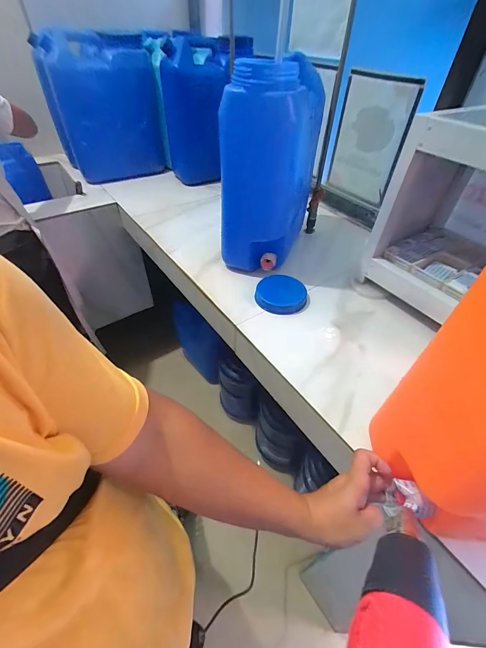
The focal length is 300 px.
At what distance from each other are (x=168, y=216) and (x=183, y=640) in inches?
40.79

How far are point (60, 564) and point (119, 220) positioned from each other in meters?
1.08

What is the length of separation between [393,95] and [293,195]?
42.2cm

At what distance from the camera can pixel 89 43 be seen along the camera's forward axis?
1.07 metres

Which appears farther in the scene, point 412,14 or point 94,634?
point 412,14

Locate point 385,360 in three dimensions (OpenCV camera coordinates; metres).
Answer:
(0.284, 0.073, 0.605)

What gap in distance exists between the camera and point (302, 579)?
102.0cm

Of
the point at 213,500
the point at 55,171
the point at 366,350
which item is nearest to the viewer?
the point at 213,500

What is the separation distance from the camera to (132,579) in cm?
27.6

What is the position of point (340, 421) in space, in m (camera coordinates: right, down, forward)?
(0.170, 0.169, 0.527)

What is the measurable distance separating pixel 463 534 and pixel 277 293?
1.656 ft

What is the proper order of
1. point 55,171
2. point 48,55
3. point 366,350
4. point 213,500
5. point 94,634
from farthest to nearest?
point 55,171 > point 48,55 > point 366,350 > point 213,500 > point 94,634

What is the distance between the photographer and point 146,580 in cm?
29.5

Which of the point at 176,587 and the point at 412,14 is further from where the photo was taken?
the point at 412,14

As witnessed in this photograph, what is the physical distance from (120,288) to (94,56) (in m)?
0.83

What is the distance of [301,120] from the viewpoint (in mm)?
598

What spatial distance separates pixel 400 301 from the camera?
70.6 cm

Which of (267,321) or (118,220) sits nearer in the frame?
(267,321)

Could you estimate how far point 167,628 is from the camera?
308 millimetres

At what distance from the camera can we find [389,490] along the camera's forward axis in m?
0.41

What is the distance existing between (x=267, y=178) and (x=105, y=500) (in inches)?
24.92

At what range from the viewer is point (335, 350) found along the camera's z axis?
62.6 centimetres

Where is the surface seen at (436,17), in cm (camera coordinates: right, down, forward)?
(44.1, -69.8, 69.0)
